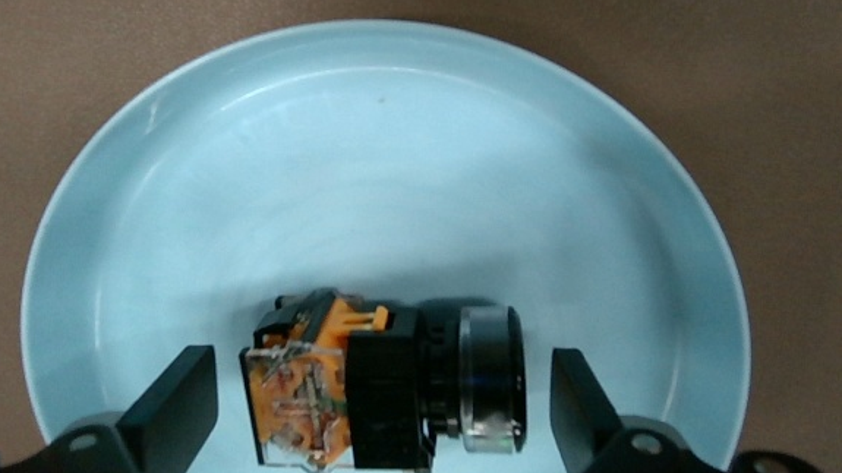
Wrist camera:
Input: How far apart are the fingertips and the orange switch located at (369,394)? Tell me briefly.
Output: The orange switch located at (369,394) lies roughly 3.5 centimeters from the fingertips.
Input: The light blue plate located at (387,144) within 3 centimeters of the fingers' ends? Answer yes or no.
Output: No.
